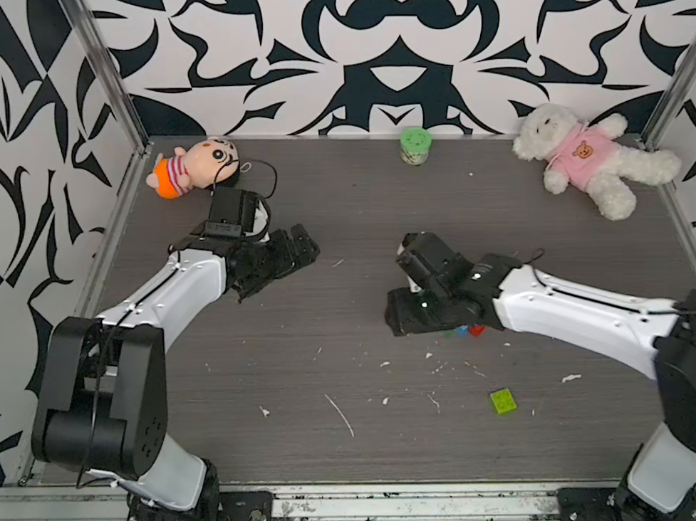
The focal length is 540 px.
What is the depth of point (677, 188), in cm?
119.2
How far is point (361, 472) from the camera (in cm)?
80.3
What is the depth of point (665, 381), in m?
0.459
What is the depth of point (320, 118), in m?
1.232
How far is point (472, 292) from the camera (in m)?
0.621
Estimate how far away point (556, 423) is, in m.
0.842
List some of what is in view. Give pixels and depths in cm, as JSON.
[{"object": "green lidded plastic jar", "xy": [415, 141], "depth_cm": 115.5}, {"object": "white teddy bear pink shirt", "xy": [586, 157], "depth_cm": 108.5}]
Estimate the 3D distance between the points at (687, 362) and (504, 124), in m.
0.825
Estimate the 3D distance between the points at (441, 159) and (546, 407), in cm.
54.6
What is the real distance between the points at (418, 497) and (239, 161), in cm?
69.8
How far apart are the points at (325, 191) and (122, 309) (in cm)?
76.9
